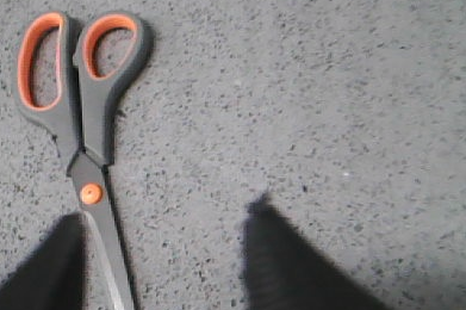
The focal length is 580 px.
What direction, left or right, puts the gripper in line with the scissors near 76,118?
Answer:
left
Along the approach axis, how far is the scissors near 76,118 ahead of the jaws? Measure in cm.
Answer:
17.6cm
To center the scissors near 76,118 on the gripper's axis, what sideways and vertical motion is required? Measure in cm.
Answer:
4.4cm left, 4.5cm down
